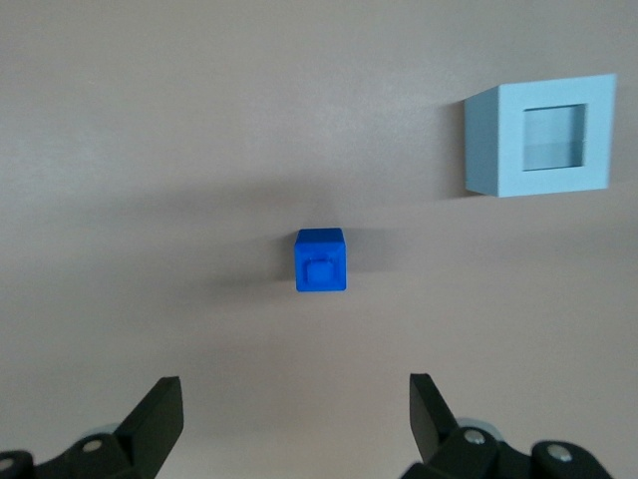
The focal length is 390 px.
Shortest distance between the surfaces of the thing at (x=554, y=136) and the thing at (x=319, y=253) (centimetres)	12.9 centimetres
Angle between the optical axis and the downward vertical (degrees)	12 deg
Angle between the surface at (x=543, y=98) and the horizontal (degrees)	2 deg
